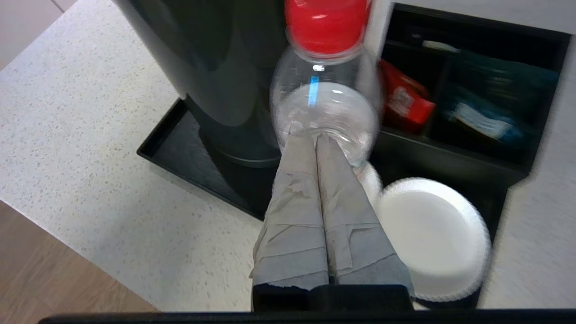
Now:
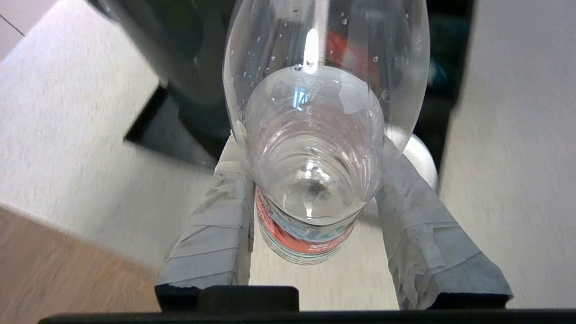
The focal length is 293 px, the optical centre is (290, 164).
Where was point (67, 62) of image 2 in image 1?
[92, 55]
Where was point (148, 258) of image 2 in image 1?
[147, 291]
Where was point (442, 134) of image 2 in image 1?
[499, 200]
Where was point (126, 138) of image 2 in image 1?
[140, 151]
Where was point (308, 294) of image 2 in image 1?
out of view
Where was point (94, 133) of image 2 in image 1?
[109, 139]
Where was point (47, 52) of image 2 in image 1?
[74, 42]
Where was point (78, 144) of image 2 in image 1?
[91, 148]
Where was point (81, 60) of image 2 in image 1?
[106, 55]
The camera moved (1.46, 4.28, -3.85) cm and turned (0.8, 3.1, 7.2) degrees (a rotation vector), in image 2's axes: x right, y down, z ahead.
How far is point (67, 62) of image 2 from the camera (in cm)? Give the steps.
Same point in image 1: (92, 55)
Lens distortion: small
Corrected for the turn = (92, 55) rotated by (-0.8, -3.1, -7.2) degrees = (57, 83)
Parallax in y = 83 − 62 = 21 px
Pixels from centre = 83 − 164 = -81 px
Depth = (focal length × move down − pixels from centre × move ahead) / parallax = (293 × 4.28 − (-81) × (-3.85)) / 21 = (1254.04 − 311.85) / 21 = 942.19 / 21 = 44.9 cm
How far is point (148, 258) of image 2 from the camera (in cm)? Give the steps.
Same point in image 1: (147, 291)
Lens distortion: small
Corrected for the turn = (147, 291) rotated by (-0.8, -3.1, -7.2) degrees = (144, 318)
Parallax in y = 318 − 258 = 60 px
Pixels from centre = 318 − 164 = 154 px
Depth = (focal length × move down − pixels from centre × move ahead) / parallax = (293 × 4.28 − 154 × (-3.85)) / 60 = (1254.04 − (-592.9)) / 60 = 1846.94 / 60 = 30.8 cm
